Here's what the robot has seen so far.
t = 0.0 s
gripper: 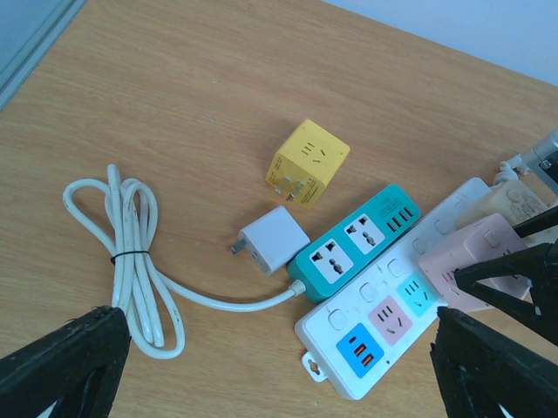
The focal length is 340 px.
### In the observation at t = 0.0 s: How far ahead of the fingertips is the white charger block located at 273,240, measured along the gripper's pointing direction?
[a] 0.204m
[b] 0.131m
a

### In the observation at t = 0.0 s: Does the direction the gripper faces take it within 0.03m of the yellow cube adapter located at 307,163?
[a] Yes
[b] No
b

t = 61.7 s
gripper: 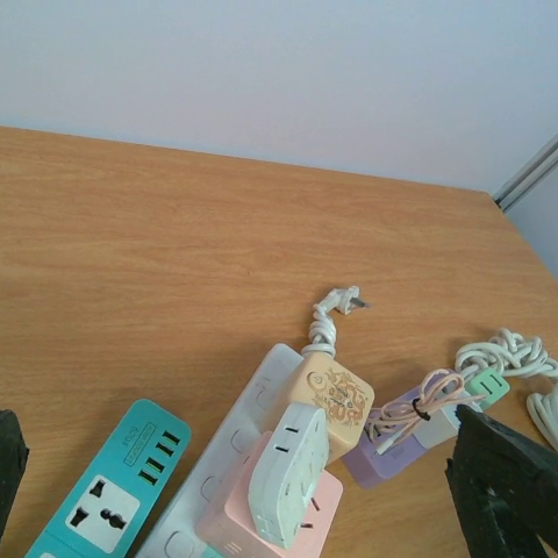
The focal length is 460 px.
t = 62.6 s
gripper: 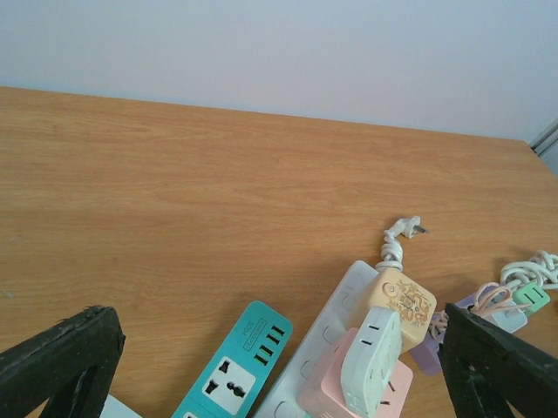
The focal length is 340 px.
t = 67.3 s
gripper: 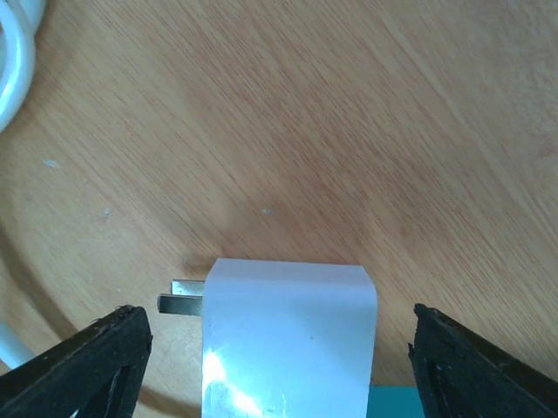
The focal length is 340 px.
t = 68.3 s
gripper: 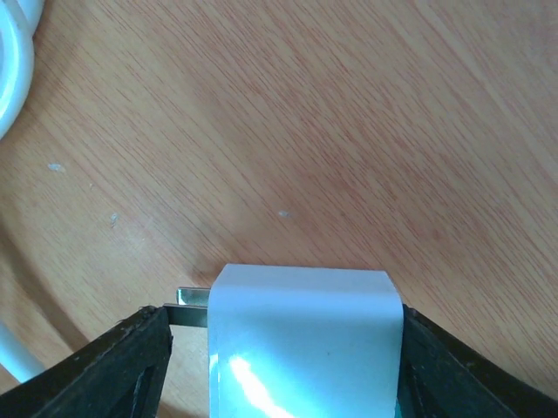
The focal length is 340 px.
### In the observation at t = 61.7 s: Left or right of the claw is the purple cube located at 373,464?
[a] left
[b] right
b

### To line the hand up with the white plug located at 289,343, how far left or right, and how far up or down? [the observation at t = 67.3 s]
0.003m to the right; 0.007m down

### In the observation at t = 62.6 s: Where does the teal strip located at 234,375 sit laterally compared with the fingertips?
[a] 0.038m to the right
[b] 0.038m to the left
b

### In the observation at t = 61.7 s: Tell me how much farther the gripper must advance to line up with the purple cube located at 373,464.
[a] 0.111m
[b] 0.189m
b

